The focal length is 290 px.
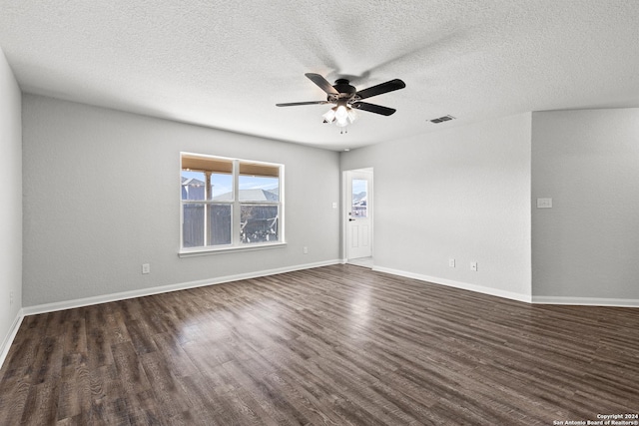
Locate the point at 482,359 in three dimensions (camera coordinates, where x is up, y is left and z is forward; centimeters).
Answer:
(-118, -132, 236)

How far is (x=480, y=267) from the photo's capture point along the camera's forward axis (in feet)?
14.4

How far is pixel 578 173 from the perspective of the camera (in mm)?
3832

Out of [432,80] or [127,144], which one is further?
[127,144]

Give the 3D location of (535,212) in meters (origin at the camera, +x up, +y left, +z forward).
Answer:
(0.01, -2.89, 3.91)

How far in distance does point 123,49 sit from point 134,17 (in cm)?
53

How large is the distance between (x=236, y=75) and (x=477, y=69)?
2.30 m

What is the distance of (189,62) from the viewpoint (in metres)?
2.62

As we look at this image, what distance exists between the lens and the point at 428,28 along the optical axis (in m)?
2.12

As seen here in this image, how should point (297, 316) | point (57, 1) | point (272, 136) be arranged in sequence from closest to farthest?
point (57, 1) → point (297, 316) → point (272, 136)

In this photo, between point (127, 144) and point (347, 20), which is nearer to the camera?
point (347, 20)

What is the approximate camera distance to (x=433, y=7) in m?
1.90

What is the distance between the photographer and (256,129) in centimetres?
479

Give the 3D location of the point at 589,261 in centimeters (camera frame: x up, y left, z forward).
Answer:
(-64, -351, 381)

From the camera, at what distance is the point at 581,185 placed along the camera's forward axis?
383cm

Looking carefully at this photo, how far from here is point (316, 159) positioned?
622cm

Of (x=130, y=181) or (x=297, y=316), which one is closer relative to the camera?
(x=297, y=316)

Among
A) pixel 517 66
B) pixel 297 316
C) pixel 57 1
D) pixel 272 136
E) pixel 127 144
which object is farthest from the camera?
pixel 272 136

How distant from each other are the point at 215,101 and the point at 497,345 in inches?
155

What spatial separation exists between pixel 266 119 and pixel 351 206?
3325 mm

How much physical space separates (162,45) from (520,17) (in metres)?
2.66

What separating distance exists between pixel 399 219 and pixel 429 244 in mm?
733

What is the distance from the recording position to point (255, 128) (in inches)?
186
